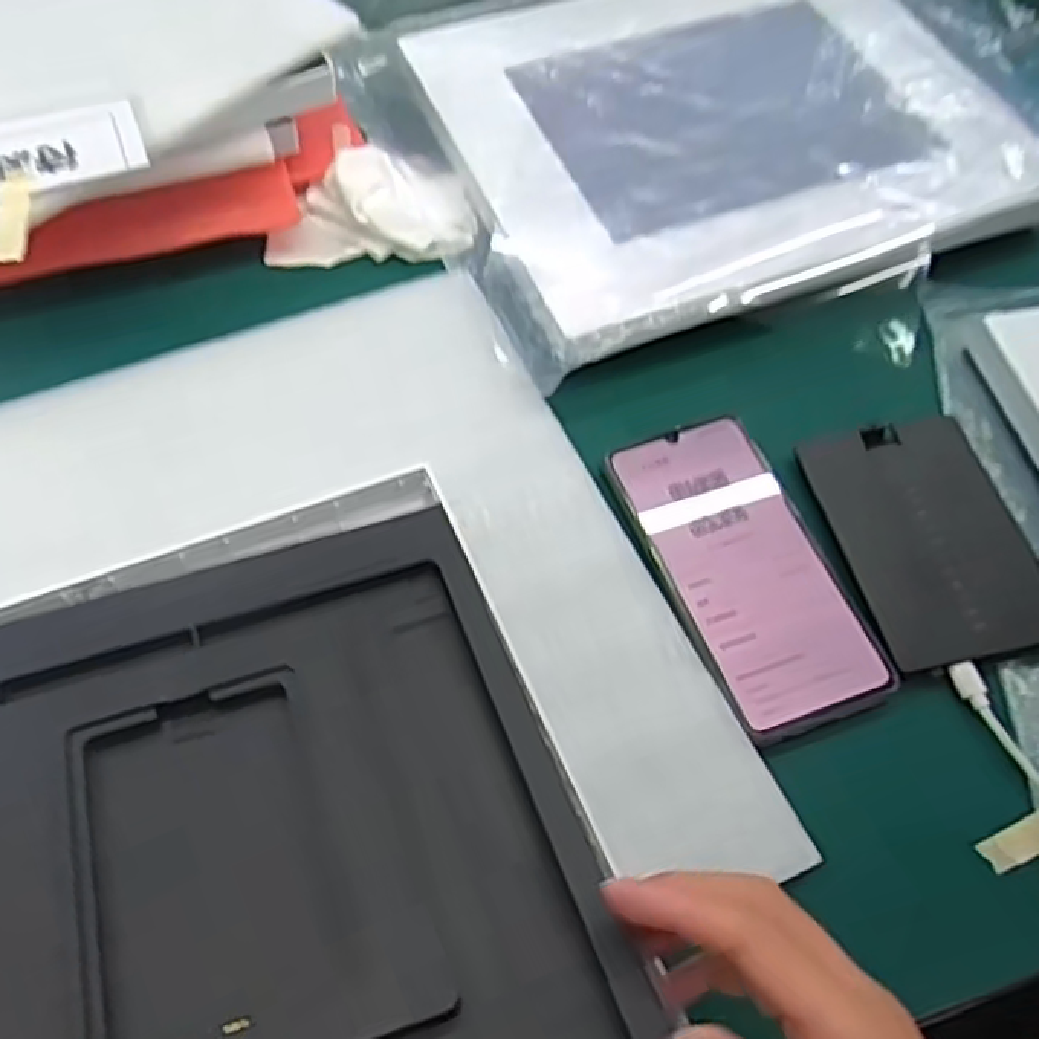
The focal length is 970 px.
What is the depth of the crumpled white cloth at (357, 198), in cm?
52.6
